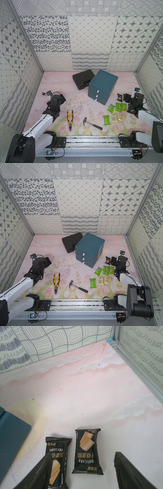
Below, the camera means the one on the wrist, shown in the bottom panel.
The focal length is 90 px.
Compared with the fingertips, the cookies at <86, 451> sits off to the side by 0.3 in to the right.
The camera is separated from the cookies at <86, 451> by 6.6 in.
